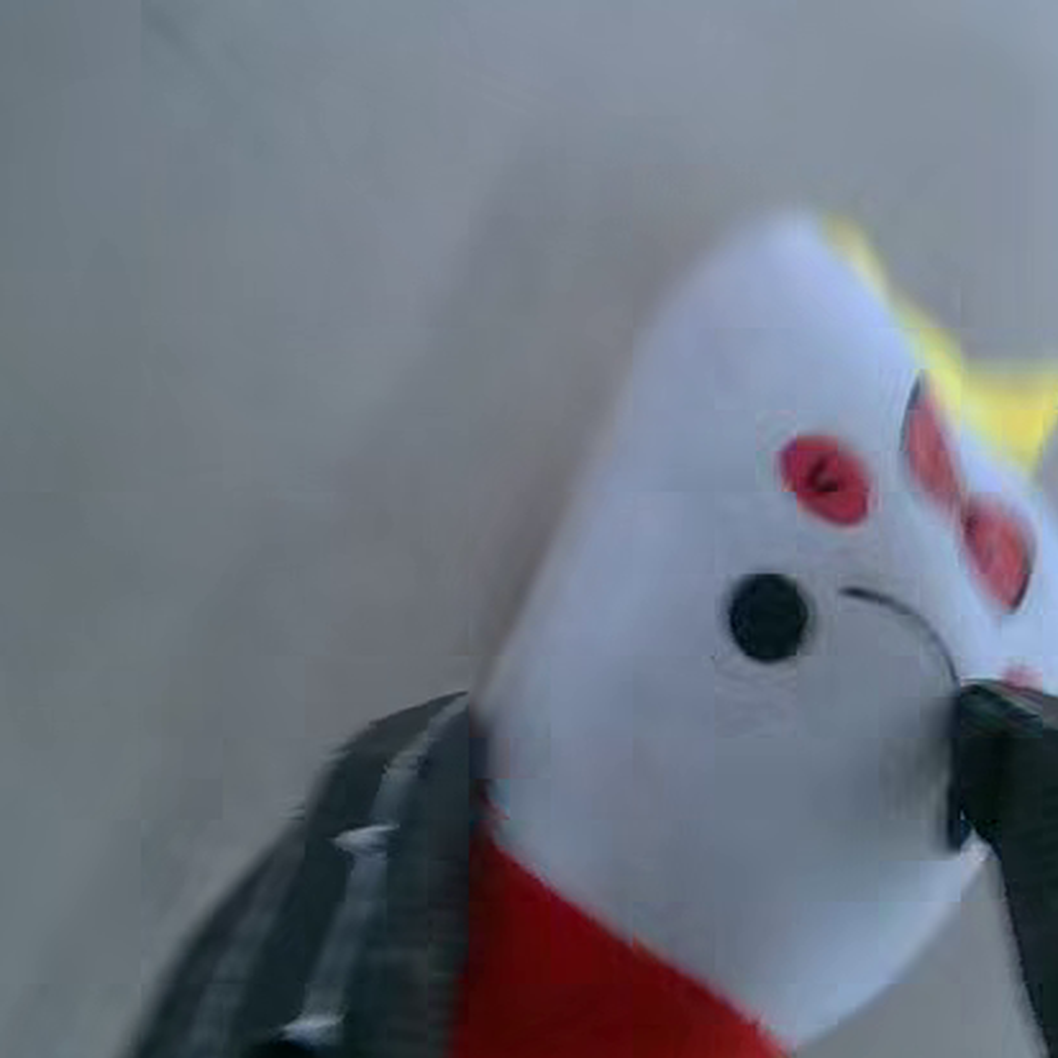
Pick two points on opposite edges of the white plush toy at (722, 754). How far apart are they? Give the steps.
Real size ≈ 5.4 cm
Opposite edges: (504, 651), (972, 872)
Size in the image = √((972 - 504)² + (872 - 651)²) = 518 px
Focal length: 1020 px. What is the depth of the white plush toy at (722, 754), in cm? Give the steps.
Distance from the camera = focal length · real size / size in the image = 1020 · 5.4 / 518 = 10.6 cm
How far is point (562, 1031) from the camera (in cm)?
9.3
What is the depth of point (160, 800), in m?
0.111
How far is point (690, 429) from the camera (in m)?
0.108
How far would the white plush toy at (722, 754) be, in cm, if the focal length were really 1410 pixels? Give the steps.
Distance from the camera = focal length · real size / size in the image = 1410 · 5.4 / 518 = 14.7 cm
